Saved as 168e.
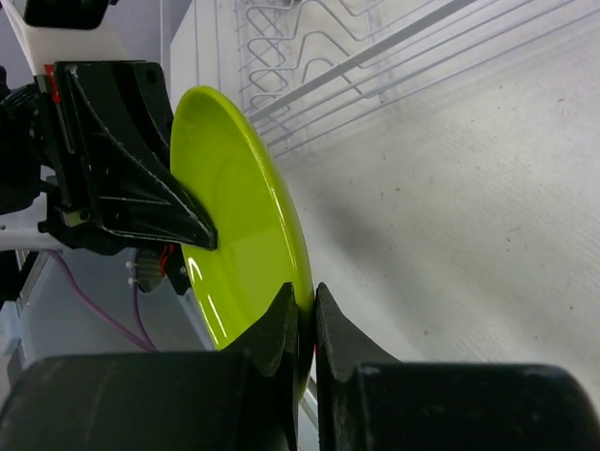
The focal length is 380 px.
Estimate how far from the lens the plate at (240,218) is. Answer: 190 mm
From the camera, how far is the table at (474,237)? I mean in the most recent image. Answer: 282 mm
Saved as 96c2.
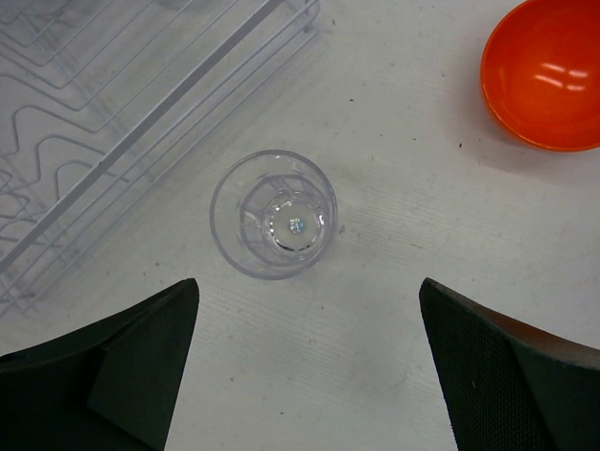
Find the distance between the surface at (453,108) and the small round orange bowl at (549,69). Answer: 71 mm
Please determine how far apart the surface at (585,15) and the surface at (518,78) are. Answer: 52 mm
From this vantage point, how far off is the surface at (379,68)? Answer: 324 mm
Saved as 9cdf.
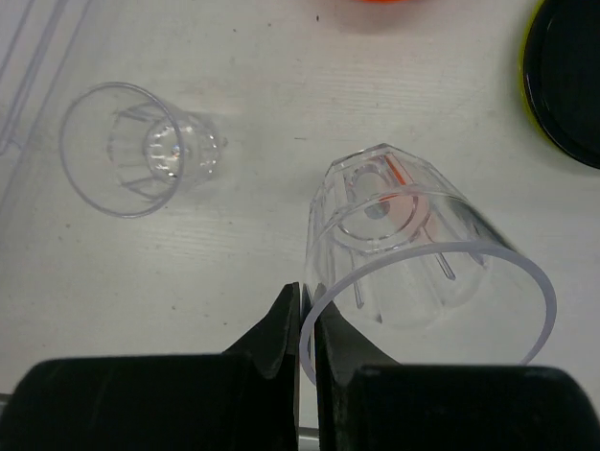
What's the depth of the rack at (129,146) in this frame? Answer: 326 mm
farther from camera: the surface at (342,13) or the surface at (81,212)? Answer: The surface at (81,212)
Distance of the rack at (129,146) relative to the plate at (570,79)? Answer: 341 mm
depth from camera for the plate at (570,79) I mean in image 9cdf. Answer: 253 mm
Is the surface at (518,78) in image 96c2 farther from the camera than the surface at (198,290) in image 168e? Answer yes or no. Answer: Yes
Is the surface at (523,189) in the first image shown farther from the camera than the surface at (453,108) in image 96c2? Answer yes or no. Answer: No
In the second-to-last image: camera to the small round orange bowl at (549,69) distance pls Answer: 275 mm
